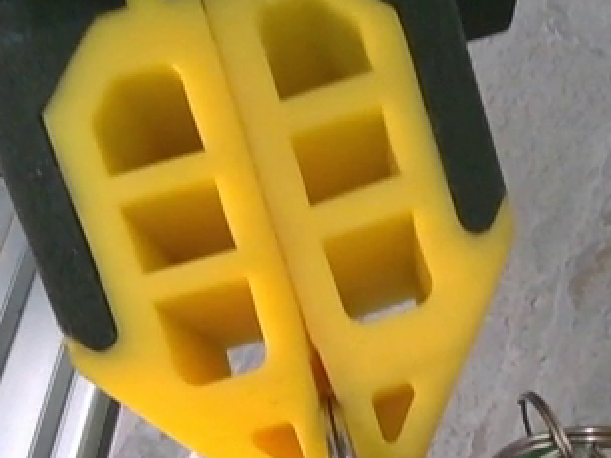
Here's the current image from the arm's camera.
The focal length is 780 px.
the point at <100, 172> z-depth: 8.4 cm
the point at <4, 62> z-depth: 8.5 cm
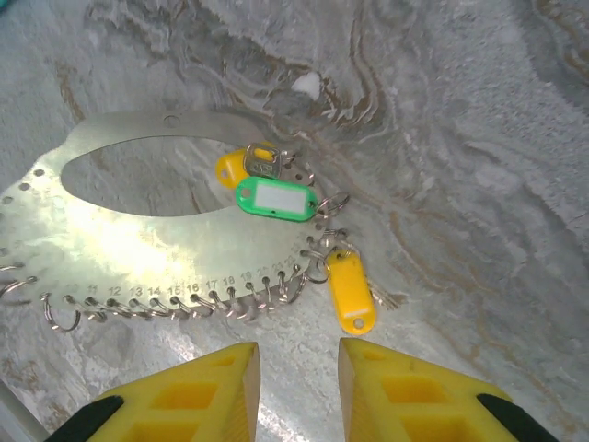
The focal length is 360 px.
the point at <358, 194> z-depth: 22.1 cm
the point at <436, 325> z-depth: 19.5 cm
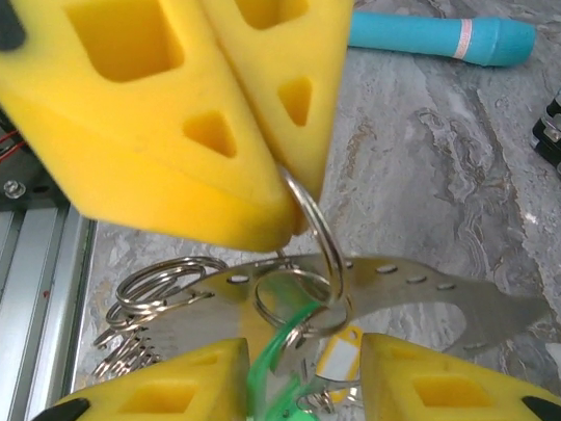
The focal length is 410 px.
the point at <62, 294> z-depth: 26.6 cm
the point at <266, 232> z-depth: 5.3 cm
